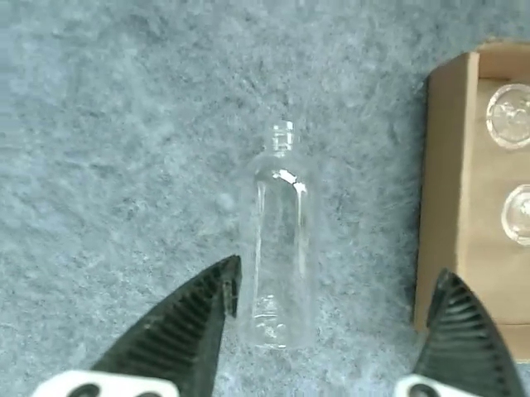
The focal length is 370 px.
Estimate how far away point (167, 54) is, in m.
0.199
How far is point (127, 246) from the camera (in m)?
0.207
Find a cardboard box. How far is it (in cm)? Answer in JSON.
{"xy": [475, 233], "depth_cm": 22.4}
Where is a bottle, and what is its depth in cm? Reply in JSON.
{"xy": [278, 190], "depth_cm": 21.2}
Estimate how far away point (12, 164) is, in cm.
19.6
